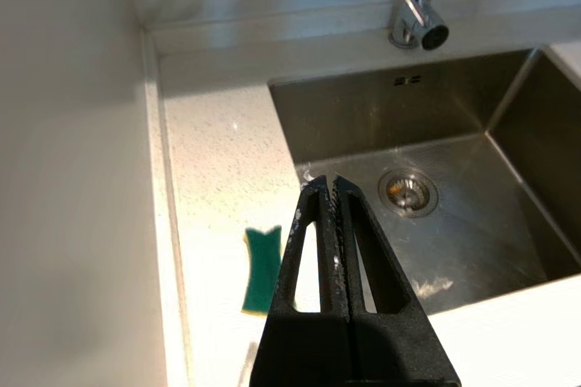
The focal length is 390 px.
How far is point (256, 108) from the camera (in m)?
0.57
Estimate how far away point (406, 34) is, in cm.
64.7
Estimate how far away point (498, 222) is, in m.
0.74
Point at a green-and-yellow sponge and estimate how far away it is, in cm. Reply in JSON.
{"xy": [262, 269], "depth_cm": 40.5}
